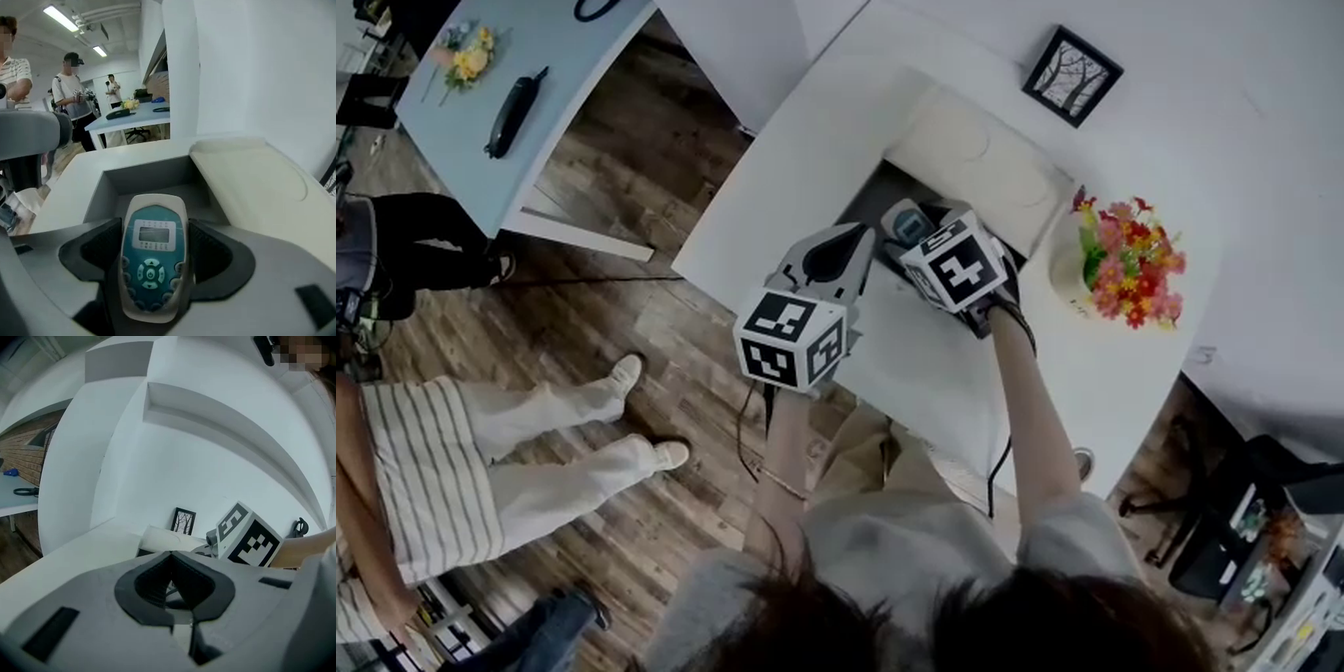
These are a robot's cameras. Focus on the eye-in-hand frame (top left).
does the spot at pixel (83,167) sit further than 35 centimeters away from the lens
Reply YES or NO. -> NO
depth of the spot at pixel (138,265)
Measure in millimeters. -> It's 65 millimeters away.
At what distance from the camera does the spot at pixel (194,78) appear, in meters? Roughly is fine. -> I'd say 0.28 meters.
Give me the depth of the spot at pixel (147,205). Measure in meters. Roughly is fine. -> I'd estimate 0.09 meters.
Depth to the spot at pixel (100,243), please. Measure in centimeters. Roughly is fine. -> 6 centimeters from the camera.
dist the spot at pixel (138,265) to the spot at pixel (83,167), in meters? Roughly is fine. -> Around 0.27 meters, point to point.
